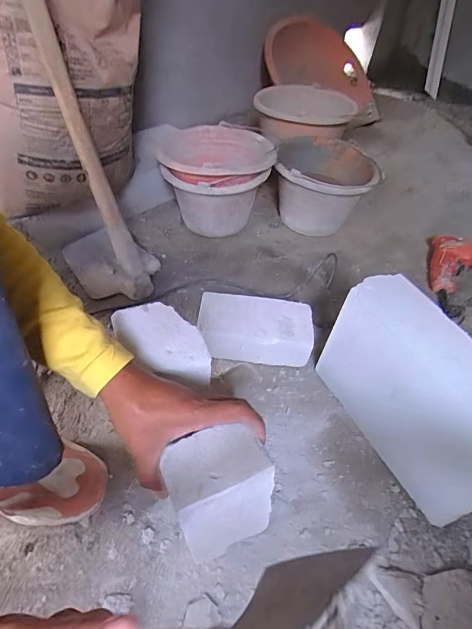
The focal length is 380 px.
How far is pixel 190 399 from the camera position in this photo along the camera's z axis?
0.38 metres

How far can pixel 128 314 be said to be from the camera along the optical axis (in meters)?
0.48

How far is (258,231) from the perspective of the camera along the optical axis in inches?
37.10

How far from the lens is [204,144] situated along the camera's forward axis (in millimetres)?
961

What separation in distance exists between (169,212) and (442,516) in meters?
0.82

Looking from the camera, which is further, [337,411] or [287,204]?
[287,204]

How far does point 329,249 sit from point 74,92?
59.3 cm

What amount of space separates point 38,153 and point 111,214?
162 millimetres

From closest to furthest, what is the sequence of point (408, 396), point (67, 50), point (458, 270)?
point (408, 396), point (67, 50), point (458, 270)

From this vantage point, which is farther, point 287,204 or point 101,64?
point 287,204

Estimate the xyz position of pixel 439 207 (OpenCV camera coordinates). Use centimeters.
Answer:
(58.9, -31.1, 111.8)

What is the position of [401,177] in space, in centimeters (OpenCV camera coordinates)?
(47.7, -39.5, 111.3)

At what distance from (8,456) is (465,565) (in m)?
0.56

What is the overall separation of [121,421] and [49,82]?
0.54 meters

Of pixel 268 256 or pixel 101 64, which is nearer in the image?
pixel 101 64

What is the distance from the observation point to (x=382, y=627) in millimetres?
448

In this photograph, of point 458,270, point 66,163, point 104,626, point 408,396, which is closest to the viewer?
point 104,626

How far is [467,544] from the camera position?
1.705ft

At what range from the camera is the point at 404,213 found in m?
1.13

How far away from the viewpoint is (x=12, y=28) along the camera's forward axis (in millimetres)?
563

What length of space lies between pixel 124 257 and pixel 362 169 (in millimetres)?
587

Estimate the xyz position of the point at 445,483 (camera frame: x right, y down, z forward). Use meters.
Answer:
(0.270, 0.219, 0.499)

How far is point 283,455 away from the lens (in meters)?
0.58
